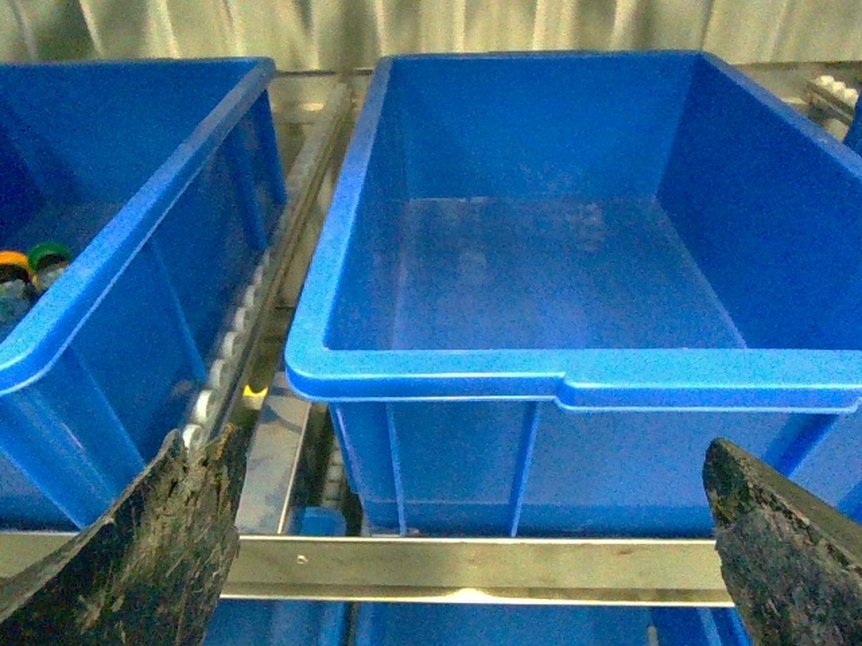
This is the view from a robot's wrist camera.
Which one is closer to the fingertips here, the deep bright-blue box near [445, 377] or the metal roller rail near [249, 337]?
deep bright-blue box

